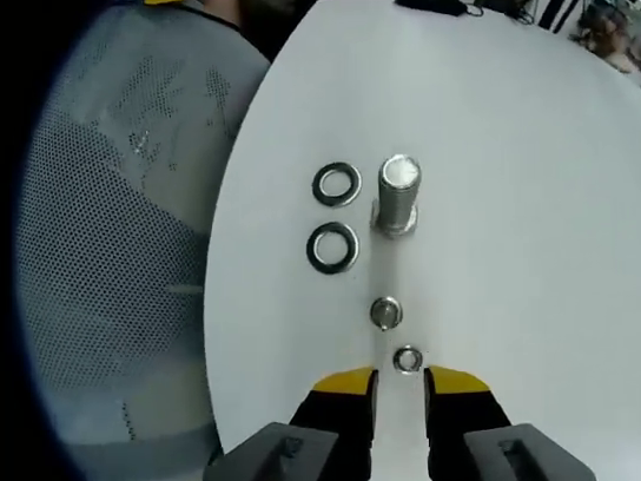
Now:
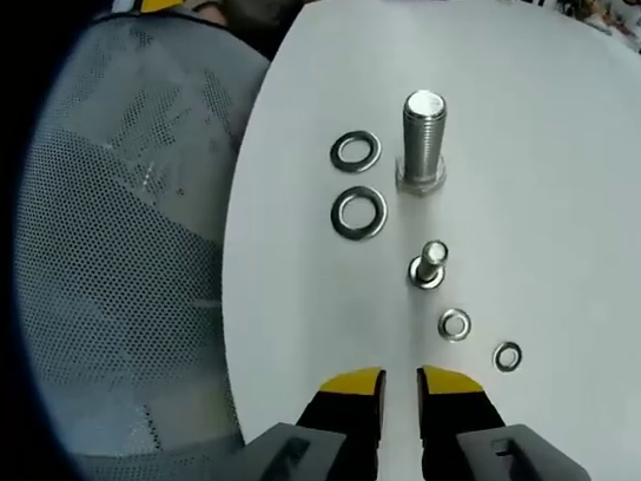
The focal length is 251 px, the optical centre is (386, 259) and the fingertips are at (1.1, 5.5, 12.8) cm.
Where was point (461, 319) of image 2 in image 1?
[414, 355]
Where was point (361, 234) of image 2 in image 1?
[332, 269]
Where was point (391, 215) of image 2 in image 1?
[362, 254]
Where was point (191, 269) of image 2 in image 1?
[176, 257]
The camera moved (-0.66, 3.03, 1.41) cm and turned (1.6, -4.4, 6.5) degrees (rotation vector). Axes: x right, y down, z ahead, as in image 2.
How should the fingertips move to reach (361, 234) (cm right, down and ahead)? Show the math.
Match in image 1: (332, 269)
Lens distortion: small
With the camera's turn undone = (332, 269) rotated by (-1.6, 4.4, -6.5) degrees = (354, 281)
Disparity in y = 281 - 234 = 47 px
Pixels from centre = 281 - 259 = 22 px
Depth = (focal length × move down - pixels from centre × move ahead) / disparity = (251 × 3.03 - 22 × 1.41) / 47 = (760.53 - 31.02) / 47 = 729.51 / 47 = 15.5 cm
Right of the camera = (x - centre x) × depth / focal length = (361 - 386) × 15.5 / 251 = -1.5 cm
Down from the camera = (y - centre y) × depth / focal length = (234 - 259) × 15.5 / 251 = -1.5 cm
From the fingertips = (right, down, depth) - fingertips = (-1.5, -1.5, 15.5) - (1.1, 5.5, 12.8) = (-2.6, -7.0, 2.7) cm
Between the fingers? no
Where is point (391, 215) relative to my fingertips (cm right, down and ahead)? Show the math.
Match in image 1: (362, 254)
Lens distortion: small
With the camera's turn undone = (362, 254) rotated by (-1.6, 4.4, -6.5) degrees = (381, 263)
Disparity in y = 263 - 215 = 48 px
Pixels from centre = 263 - 259 = 4 px
Depth = (focal length × move down - pixels from centre × move ahead) / disparity = (251 × 3.03 - 4 × 1.41) / 48 = (760.53 - 5.64) / 48 = 754.89 / 48 = 15.7 cm
Right of the camera = (x - centre x) × depth / focal length = (391 - 386) × 15.7 / 251 = 0.3 cm
Down from the camera = (y - centre y) × depth / focal length = (215 - 259) × 15.7 / 251 = -2.8 cm
From the fingertips = (right, down, depth) - fingertips = (0.3, -2.8, 15.7) - (1.1, 5.5, 12.8) = (-0.8, -8.3, 2.9) cm
Between the fingers? no
